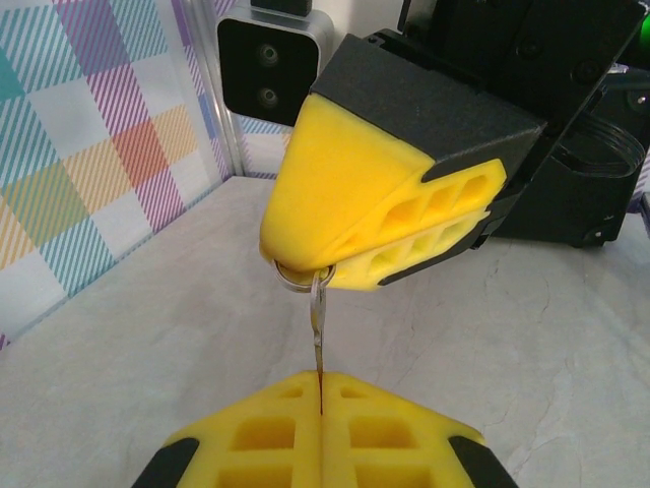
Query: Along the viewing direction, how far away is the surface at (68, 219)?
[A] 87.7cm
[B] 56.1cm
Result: [B]
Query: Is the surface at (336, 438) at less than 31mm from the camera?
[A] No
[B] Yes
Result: [A]
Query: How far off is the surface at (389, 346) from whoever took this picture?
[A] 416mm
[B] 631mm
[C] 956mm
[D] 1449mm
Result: [A]
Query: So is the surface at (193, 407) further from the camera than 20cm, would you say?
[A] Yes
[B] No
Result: [A]
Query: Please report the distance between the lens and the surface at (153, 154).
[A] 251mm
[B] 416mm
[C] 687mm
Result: [C]
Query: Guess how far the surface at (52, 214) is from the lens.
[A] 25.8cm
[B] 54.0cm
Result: [B]
